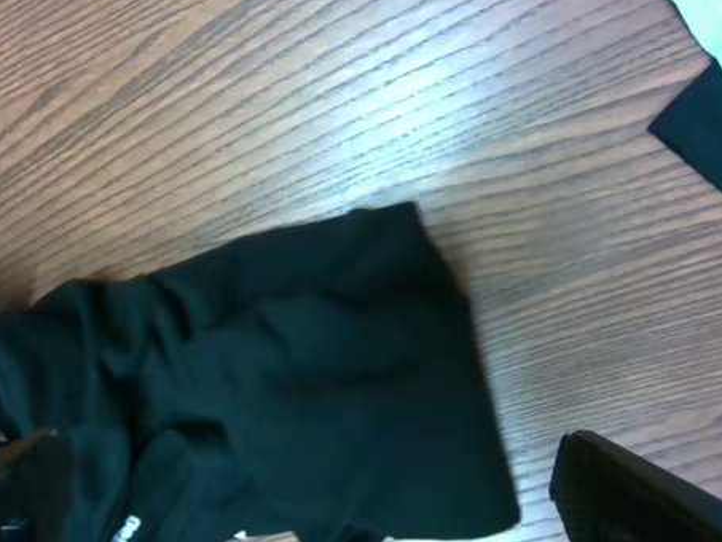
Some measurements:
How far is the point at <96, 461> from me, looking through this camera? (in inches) It's roughly 11.0 inches from the lens.
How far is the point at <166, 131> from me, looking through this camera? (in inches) It's roughly 11.3 inches from the lens.
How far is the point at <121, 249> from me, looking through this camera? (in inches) It's roughly 12.0 inches from the lens.
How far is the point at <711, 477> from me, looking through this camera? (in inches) It's roughly 10.9 inches from the lens.
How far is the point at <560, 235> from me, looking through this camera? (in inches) It's roughly 10.5 inches from the lens.
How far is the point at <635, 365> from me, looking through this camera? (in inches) It's roughly 10.7 inches from the lens.
